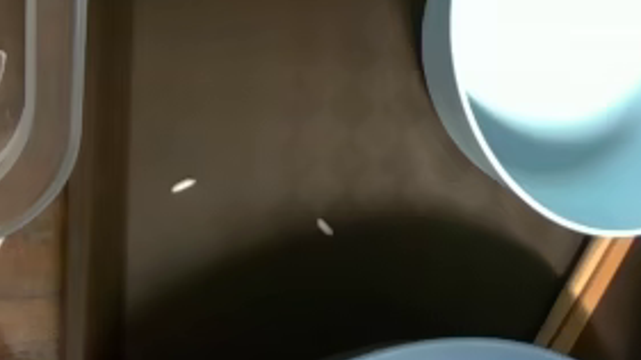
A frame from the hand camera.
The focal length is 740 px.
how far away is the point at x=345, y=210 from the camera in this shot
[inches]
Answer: Roughly 9.3 in.
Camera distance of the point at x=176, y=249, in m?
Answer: Looks like 0.223 m.
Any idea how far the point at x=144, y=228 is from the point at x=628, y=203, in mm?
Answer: Somewhere around 147 mm.
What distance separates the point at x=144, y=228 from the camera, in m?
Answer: Maybe 0.220 m.
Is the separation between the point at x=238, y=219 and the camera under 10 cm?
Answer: No.
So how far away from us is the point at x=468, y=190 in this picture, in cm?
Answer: 24.9 cm or so.
